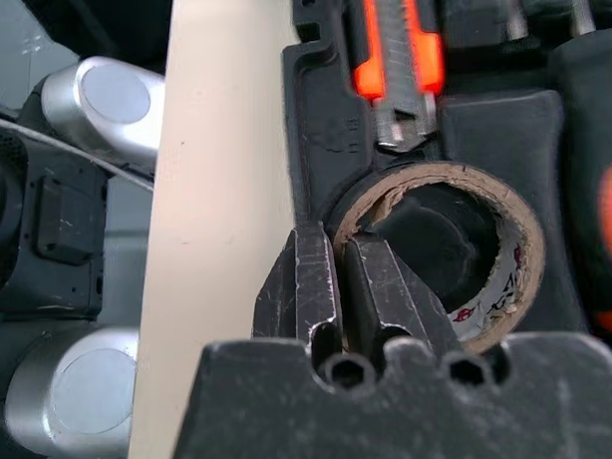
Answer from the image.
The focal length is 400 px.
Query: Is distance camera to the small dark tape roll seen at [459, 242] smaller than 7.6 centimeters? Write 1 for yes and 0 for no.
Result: 0
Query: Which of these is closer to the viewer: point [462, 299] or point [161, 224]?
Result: Point [462, 299]
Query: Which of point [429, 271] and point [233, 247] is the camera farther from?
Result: Point [233, 247]
